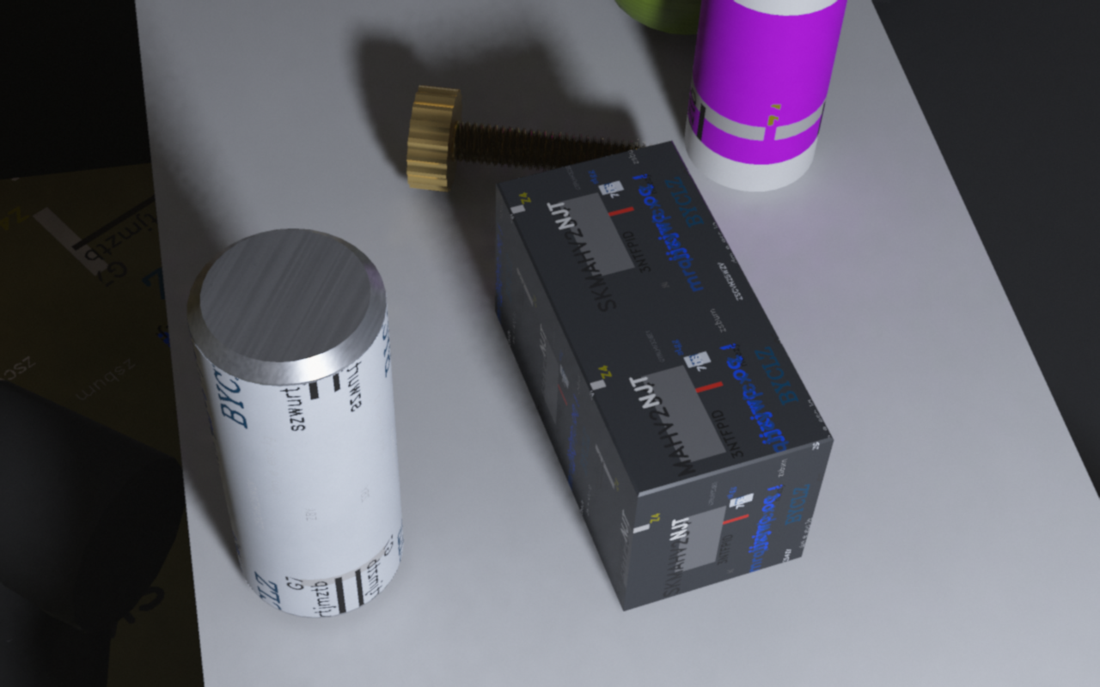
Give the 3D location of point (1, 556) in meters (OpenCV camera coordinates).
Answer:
(-0.220, 0.085, 0.719)

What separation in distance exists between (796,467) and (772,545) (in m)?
0.045

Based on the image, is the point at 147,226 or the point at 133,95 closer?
the point at 133,95

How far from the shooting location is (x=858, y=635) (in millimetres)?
571

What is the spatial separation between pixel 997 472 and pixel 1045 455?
19 millimetres

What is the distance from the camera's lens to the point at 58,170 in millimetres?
1247

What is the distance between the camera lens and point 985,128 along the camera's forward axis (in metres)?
2.664

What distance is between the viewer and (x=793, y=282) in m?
0.657

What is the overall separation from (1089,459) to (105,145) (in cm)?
149.6

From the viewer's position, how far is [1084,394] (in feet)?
7.790

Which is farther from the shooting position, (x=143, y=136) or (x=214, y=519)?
(x=143, y=136)

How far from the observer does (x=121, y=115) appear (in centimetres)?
121.7

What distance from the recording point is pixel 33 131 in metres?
1.214

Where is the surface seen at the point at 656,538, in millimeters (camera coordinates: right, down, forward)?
(32, 59, 541)

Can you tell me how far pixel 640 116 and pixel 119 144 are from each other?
63.0cm

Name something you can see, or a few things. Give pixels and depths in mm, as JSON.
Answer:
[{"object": "box", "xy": [656, 374], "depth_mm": 543}]

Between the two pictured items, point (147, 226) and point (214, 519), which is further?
point (147, 226)

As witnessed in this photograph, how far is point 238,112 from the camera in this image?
27.59 inches
